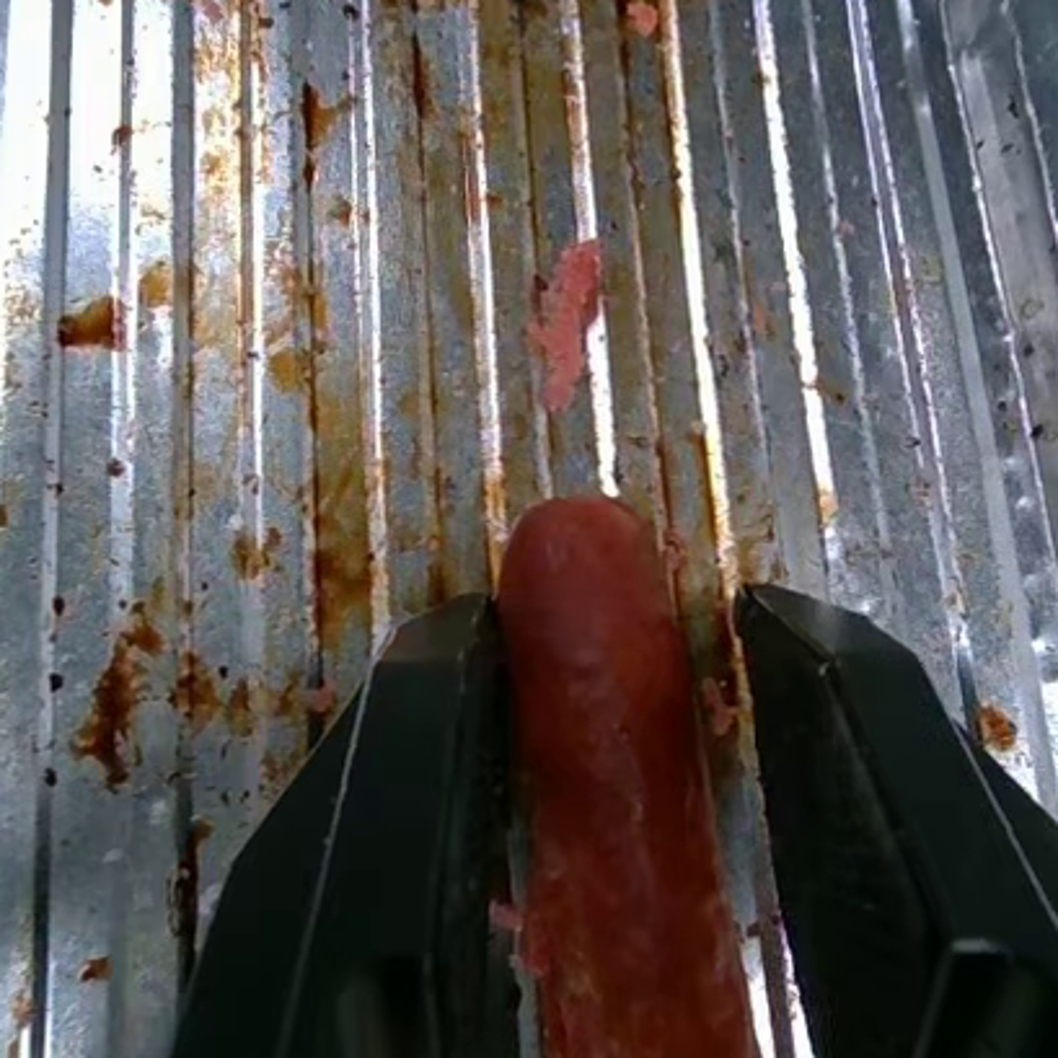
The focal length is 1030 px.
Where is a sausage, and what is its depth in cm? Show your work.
Position in the image: (627, 927)
Edges: (532, 852), (713, 819)
Span in pixels = sqrt((713 - 532)**2 + (852 - 819)**2) = 184 px
True span ~ 1.6 cm
Depth = focal length * true span / span in pixels = 1030 * 1.6 / 184 = 9.0 cm
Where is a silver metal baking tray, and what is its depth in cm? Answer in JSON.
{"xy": [298, 153], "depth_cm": 11.1}
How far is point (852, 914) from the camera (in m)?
0.071
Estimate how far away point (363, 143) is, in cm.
11.3
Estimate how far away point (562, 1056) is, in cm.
8.7
